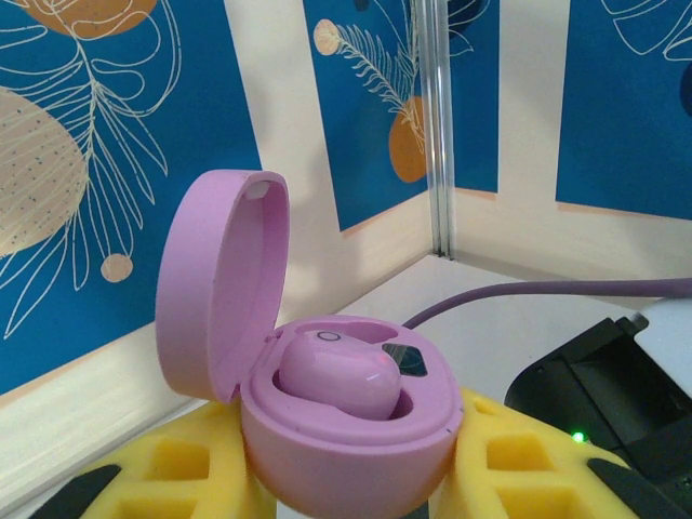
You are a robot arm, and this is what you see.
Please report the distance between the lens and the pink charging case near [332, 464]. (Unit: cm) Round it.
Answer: It's about 6 cm away.
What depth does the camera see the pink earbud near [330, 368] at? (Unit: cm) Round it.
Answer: It's roughly 7 cm from the lens.
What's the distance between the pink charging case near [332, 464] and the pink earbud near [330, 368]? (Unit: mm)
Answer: Roughly 14 mm in a straight line.
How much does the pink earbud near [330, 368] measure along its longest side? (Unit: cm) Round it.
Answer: Estimated 2 cm.
